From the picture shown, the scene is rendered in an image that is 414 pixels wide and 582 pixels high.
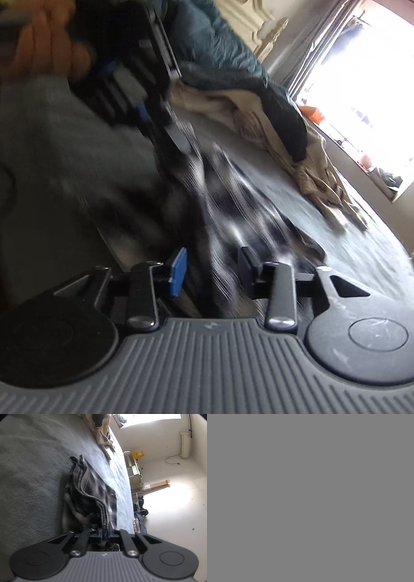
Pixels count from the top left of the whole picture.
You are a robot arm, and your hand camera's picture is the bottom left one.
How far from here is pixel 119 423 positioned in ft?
5.373

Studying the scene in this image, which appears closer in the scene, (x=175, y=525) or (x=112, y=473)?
(x=112, y=473)

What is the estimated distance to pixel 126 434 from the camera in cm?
180.2

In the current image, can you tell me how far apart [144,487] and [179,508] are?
936mm

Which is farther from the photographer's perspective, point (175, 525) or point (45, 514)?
point (175, 525)

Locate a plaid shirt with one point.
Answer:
[89,497]

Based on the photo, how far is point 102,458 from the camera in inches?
18.29

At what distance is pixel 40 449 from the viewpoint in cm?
14.2

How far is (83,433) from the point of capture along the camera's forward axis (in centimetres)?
33.4

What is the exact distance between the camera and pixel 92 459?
13.93 inches

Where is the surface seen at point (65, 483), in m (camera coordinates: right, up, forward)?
(-0.084, 0.041, 0.198)

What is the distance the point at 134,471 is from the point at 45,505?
6.636ft

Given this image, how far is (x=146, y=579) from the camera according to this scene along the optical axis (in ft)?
0.118

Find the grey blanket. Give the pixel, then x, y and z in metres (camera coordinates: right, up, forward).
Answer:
[29, 481], at (-0.120, 0.035, 0.120)

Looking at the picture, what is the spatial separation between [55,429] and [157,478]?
2.389 metres

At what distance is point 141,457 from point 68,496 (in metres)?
2.583

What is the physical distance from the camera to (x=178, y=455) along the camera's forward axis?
6.462 ft

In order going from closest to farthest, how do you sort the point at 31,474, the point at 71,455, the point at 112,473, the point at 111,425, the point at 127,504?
1. the point at 31,474
2. the point at 71,455
3. the point at 112,473
4. the point at 127,504
5. the point at 111,425

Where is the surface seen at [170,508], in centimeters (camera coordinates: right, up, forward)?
(137.0, -12.5, 164.6)
